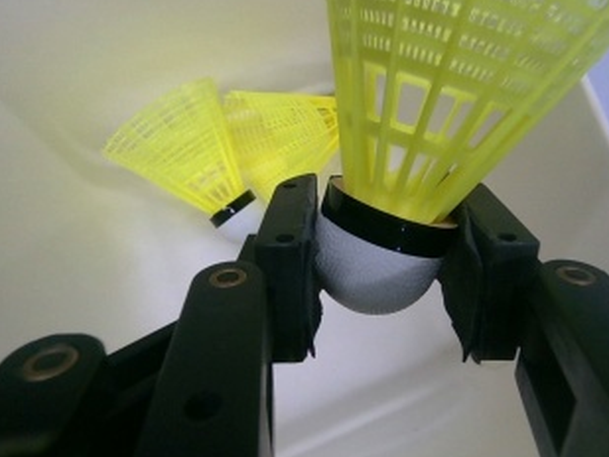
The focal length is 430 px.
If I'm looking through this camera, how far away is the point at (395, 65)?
roughly 7.4 centimeters
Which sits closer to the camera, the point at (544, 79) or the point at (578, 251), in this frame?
the point at (544, 79)
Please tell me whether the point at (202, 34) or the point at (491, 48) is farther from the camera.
the point at (202, 34)
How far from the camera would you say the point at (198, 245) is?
roughly 24.6 centimeters
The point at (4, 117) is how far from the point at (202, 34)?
roughly 11.9 centimeters
